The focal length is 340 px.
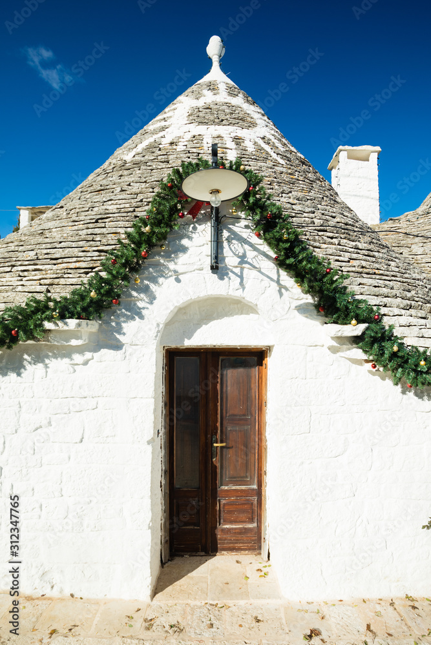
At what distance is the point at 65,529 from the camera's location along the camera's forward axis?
3594 millimetres

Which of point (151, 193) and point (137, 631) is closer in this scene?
point (137, 631)

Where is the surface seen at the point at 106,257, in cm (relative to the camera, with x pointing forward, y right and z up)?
(374, -121, 73)

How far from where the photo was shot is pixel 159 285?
147 inches

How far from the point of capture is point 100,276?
3.57 metres

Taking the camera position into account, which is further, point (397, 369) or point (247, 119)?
point (247, 119)

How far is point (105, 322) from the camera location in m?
3.66

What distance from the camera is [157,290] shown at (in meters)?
3.73

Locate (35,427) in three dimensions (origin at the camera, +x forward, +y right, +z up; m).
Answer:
(3.62, -1.94, -1.13)

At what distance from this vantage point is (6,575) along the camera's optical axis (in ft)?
11.9

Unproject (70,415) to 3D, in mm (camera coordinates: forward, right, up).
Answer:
(3627, -1560, -1006)

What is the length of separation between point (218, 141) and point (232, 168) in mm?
1377

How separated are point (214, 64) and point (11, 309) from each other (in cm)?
597

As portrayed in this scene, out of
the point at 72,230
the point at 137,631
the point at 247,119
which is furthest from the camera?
the point at 247,119

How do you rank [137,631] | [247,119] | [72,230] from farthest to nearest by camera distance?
[247,119]
[72,230]
[137,631]

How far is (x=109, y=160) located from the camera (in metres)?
5.26

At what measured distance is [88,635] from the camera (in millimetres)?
3145

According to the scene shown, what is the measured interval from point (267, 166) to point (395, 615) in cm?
541

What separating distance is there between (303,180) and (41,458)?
4875 mm

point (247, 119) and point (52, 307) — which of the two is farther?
point (247, 119)

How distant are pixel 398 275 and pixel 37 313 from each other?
13.8ft

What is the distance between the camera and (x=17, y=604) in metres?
3.49

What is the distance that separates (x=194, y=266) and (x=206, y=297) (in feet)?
1.23
